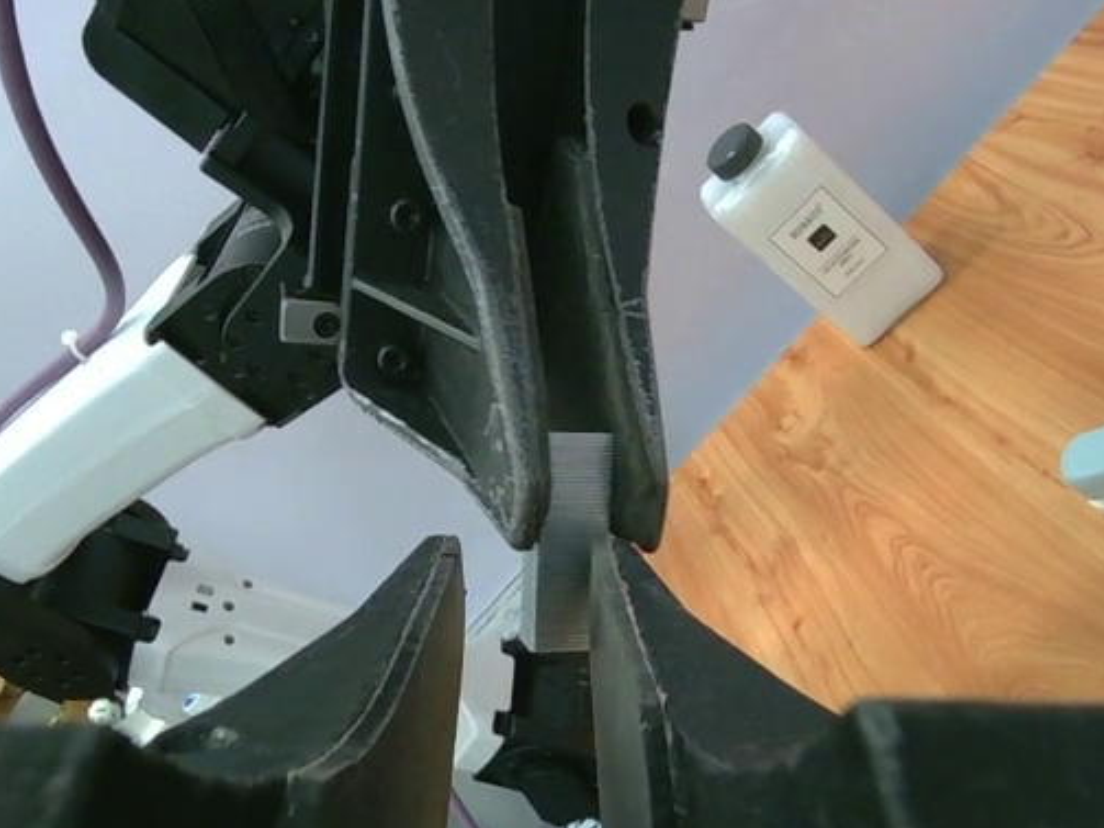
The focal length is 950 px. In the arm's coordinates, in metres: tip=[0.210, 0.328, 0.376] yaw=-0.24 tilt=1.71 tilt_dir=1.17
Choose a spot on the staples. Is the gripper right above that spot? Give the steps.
Staples: at (571, 528)
Where the gripper would land: (532, 587)
Gap right in the image ≈ 0.012 m
Gap up in the image ≈ 0.002 m
Image right, in the arm's axes = (cos(yaw), sin(yaw)) = (cos(-0.24), sin(-0.24)) = (0.971, -0.238)
Image up, in the arm's axes = (-sin(yaw), cos(yaw)) = (0.238, 0.971)
Move = gap right × image right + gap up × image up = 0.012 × (0.971, -0.238) + 0.002 × (0.238, 0.971) = (0.012, -0.001) m
Target = tip + move = (0.210, 0.328) + (0.012, -0.001) = (0.222, 0.327) m
Length of the move = √(0.012² + (-0.001)²) = 0.012 m
Lined up (within 0.02 m)? 0.012 < 0.02, so yes
